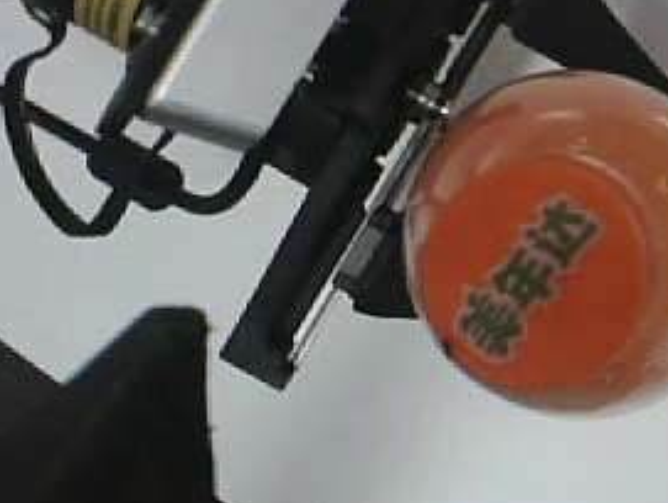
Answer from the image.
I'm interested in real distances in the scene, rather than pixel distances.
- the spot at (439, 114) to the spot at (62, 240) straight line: 20.0 centimetres
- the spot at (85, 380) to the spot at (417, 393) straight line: 30.3 centimetres
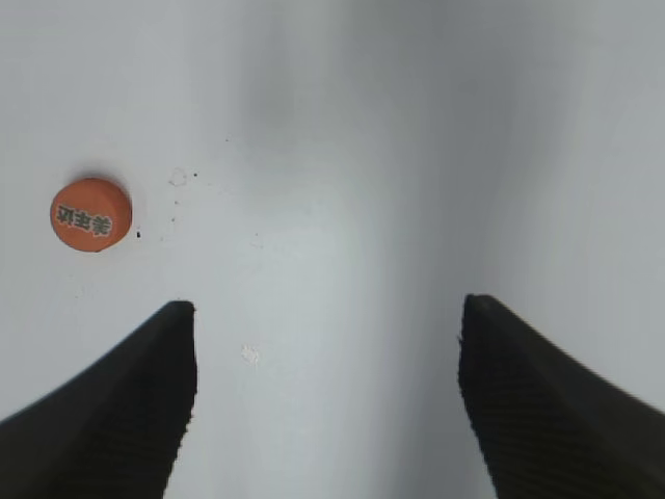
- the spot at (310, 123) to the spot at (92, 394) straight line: 13.5 centimetres
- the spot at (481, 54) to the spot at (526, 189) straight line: 5.3 centimetres
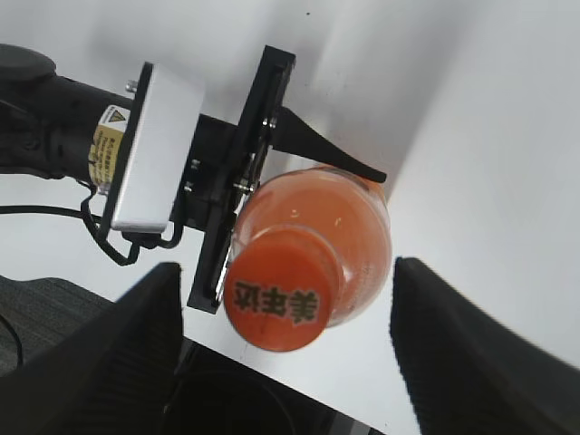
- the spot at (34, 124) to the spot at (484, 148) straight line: 28.5 centimetres
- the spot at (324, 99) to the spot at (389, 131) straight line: 5.5 centimetres
